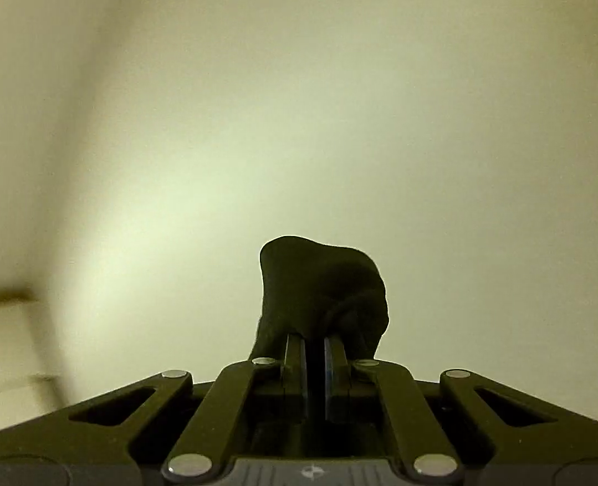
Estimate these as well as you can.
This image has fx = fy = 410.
camera depth of point x=514, y=440 - 59 millimeters
point x=51, y=450 camera range - 56 millimeters
point x=162, y=477 camera depth - 55 millimeters
line length point x=565, y=431 to point x=405, y=469 - 32 millimeters
